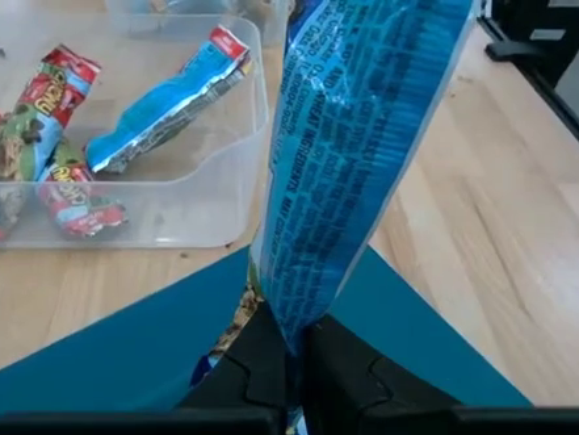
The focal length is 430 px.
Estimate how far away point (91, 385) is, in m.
0.154
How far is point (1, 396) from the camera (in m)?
0.138
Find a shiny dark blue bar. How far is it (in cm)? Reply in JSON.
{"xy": [345, 146], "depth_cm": 6.9}
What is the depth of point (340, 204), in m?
0.074
